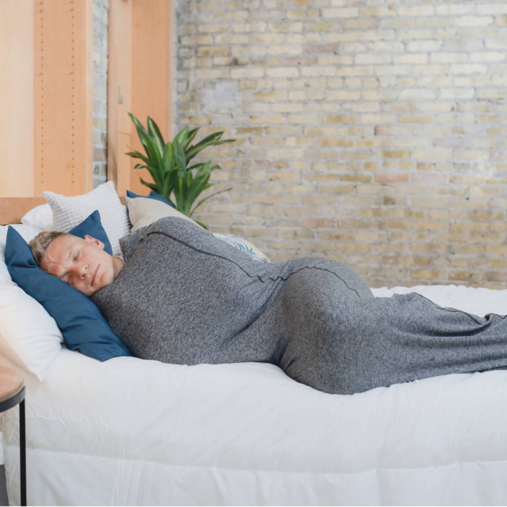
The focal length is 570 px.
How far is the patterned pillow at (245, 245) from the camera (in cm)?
271.7
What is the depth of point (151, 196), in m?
2.975
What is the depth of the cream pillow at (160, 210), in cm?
251.8
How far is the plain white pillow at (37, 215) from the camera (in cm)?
225.4
